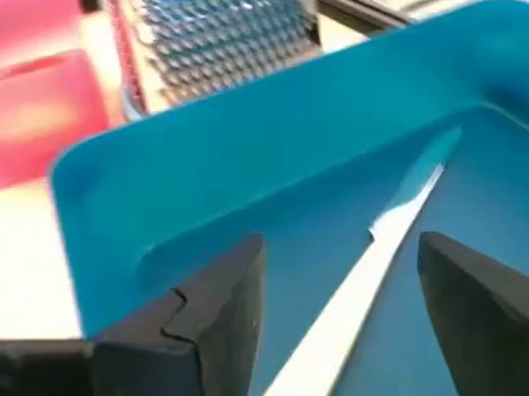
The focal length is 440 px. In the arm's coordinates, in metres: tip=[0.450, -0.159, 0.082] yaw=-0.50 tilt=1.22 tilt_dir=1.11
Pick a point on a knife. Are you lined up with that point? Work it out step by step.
Knife: pixel (385, 261)
Going straight down, the gripper lands at: (353, 392)
Offset right in the image: about 0.020 m
Offset up in the image: about 0.054 m
Image right, in the arm's axes = (cos(yaw), sin(yaw)) = (cos(-0.50), sin(-0.50)) = (0.878, -0.479)
Image up, in the arm's axes = (-sin(yaw), cos(yaw)) = (0.479, 0.878)
Move = offset right * image right + offset up * image up = 0.020 * (0.878, -0.479) + 0.054 * (0.479, 0.878) = (0.043, 0.038) m
New position = tip + move = (0.450, -0.159) + (0.043, 0.038) = (0.493, -0.121) m
Length of the move = sqrt(0.043^2 + 0.038^2) = 0.057 m
Lined up (within 0.02 m)? 0.057 >= 0.02, so no
